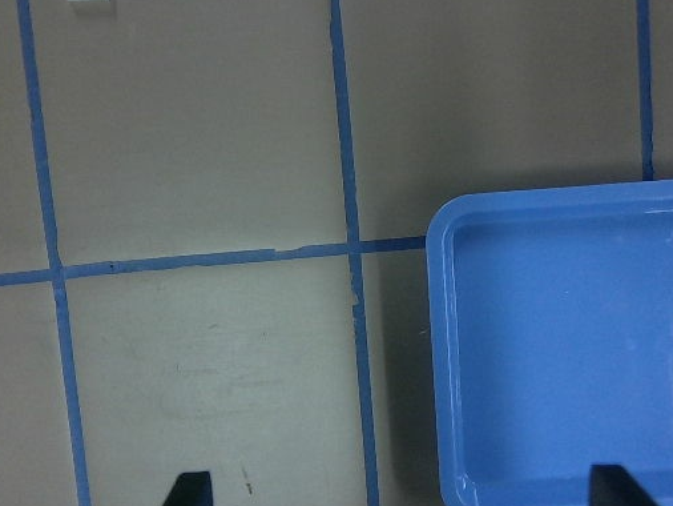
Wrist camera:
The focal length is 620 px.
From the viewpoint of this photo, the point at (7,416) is 51.3 centimeters away.
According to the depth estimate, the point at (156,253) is 50.2 centimeters from the camera.
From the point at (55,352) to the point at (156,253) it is 11.7 centimeters.
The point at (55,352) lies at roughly 50.9 centimeters from the camera.
